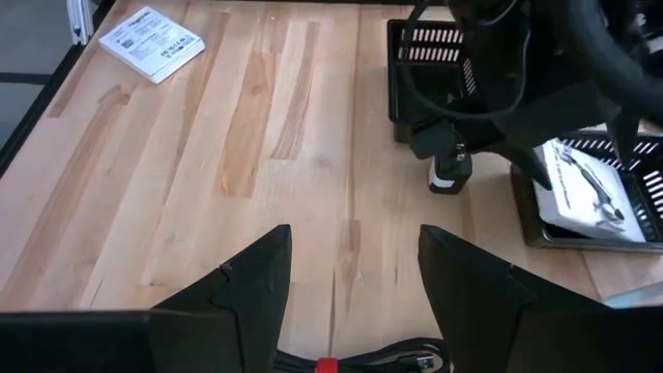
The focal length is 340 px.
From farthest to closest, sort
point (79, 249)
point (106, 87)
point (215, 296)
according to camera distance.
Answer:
point (106, 87)
point (79, 249)
point (215, 296)

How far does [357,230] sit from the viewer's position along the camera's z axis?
324 mm

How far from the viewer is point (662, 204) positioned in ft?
1.00

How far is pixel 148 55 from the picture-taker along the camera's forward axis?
17.14 inches

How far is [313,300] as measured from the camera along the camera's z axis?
0.959 feet

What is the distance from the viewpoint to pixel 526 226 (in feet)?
1.02

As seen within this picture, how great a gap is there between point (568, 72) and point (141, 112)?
41.9 cm

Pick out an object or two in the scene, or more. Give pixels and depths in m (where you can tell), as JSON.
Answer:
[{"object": "white printed packet", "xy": [153, 44], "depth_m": 0.444}, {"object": "black coiled cable", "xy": [351, 364]}]

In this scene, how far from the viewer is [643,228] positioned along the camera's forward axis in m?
0.30

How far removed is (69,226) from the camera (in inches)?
13.02

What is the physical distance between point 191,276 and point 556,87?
0.30m

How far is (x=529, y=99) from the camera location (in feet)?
0.54

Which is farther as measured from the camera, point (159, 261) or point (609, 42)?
point (159, 261)

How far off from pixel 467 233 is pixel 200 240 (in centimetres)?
25.4

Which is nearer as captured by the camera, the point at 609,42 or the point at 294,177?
the point at 609,42

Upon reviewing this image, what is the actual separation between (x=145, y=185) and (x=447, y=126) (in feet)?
0.99

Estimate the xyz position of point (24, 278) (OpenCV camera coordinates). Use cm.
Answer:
(-27.9, 8.5, 30.6)

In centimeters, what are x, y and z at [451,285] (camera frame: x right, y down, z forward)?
(3.1, 2.5, 8.5)
